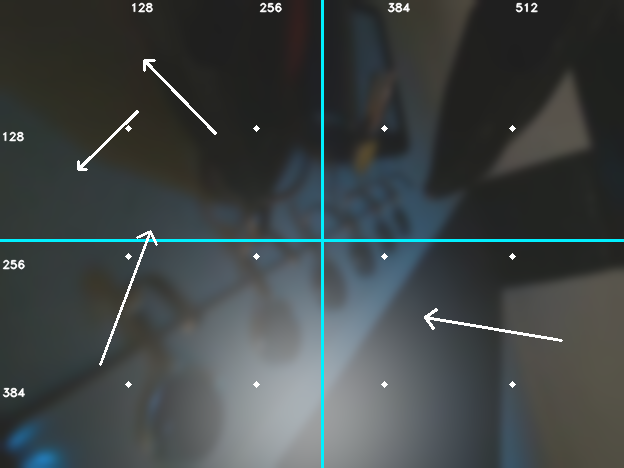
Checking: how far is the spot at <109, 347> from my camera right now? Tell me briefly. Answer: The depth is 83 millimeters.
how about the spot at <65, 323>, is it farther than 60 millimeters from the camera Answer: yes
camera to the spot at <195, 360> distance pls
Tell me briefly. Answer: 96 millimeters from the camera.
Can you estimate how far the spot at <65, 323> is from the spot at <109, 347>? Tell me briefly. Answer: The distance is about 10 millimeters.
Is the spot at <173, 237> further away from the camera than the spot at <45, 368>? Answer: yes
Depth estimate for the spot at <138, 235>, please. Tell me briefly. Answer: Depth: 94 millimeters.
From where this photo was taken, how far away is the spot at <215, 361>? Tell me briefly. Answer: That's 101 millimeters.
